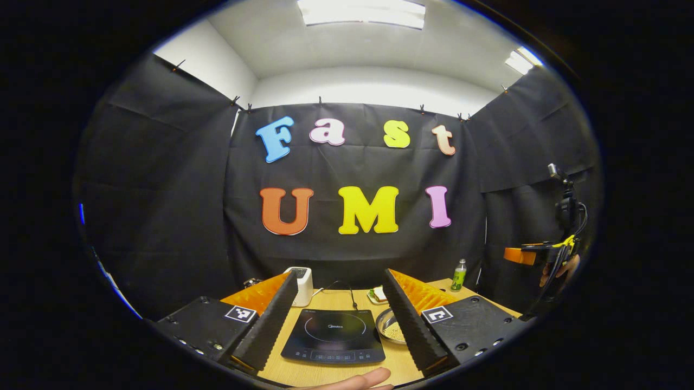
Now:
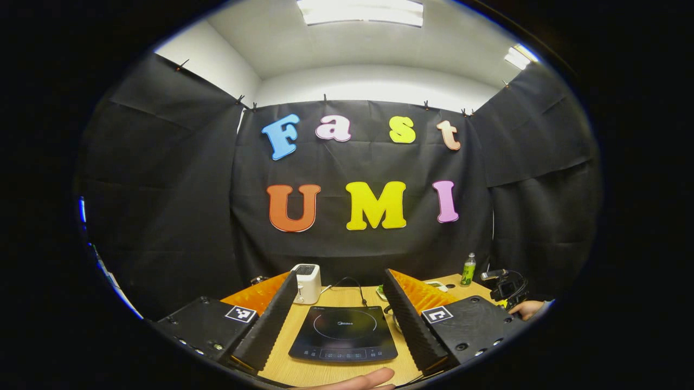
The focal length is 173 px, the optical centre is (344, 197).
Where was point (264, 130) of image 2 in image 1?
[258, 132]
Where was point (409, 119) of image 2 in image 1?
[404, 124]
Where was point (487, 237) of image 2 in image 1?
[479, 243]
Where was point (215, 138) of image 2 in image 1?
[210, 140]
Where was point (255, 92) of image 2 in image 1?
[251, 93]
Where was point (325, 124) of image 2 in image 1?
[319, 128]
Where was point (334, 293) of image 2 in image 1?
[325, 296]
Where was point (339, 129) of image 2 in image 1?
[333, 132]
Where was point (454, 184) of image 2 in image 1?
[447, 190]
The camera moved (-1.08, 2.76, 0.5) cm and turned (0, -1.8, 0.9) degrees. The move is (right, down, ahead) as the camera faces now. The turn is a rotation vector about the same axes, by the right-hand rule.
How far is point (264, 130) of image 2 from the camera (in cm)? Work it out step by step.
In image 1: (258, 132)
Lens distortion: too large to triangulate
Estimated depth ≈ 102.5 cm
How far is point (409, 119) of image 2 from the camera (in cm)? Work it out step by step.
In image 1: (404, 124)
Lens distortion: too large to triangulate
Estimated depth ≈ 102.8 cm
